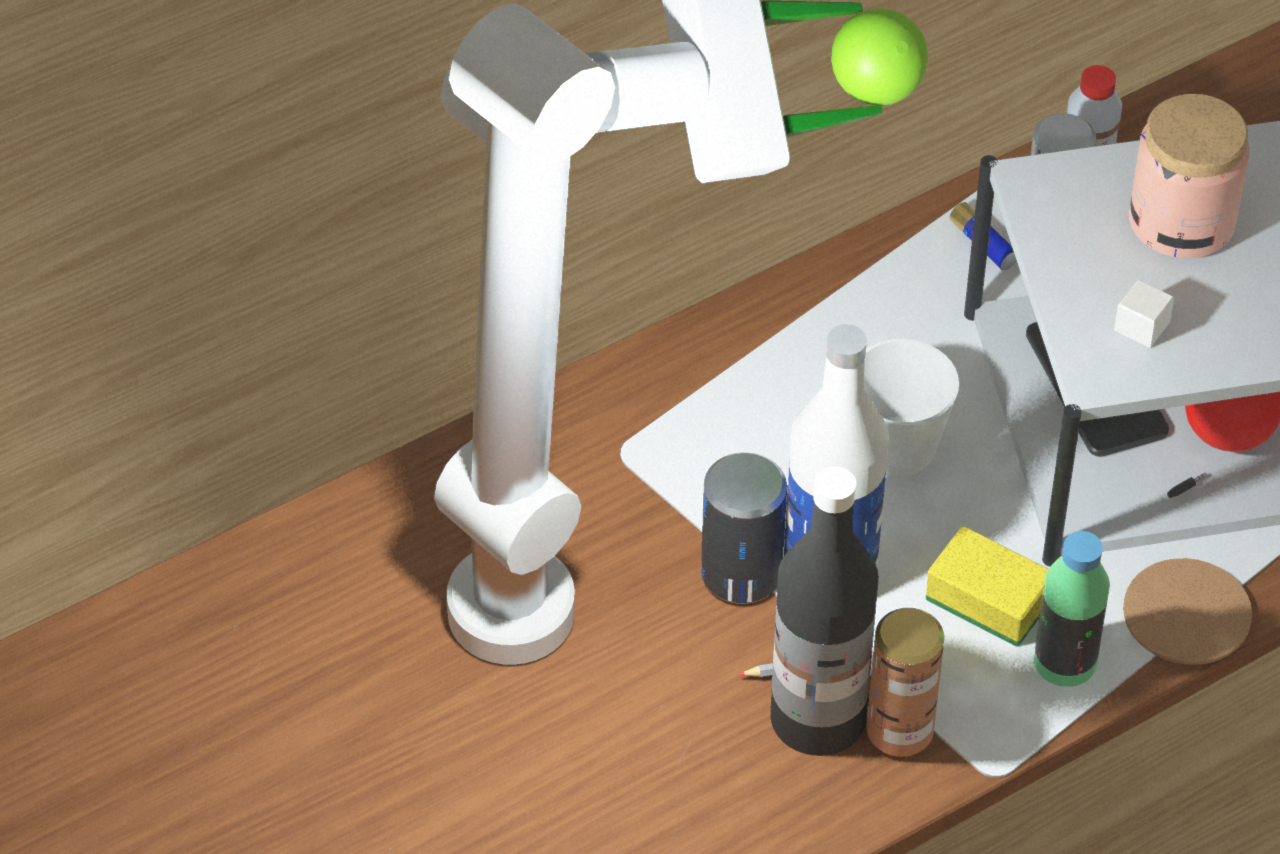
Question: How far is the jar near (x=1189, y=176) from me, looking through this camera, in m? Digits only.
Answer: 3.10

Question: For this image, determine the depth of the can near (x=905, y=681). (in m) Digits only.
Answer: 3.02

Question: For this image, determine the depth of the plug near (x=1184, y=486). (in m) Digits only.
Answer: 3.25

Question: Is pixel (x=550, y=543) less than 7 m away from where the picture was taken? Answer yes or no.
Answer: yes

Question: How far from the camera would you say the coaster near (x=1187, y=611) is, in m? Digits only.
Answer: 3.19

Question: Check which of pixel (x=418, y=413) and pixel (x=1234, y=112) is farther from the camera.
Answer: pixel (x=418, y=413)

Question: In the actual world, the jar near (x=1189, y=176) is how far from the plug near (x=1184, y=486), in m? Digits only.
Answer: 0.29

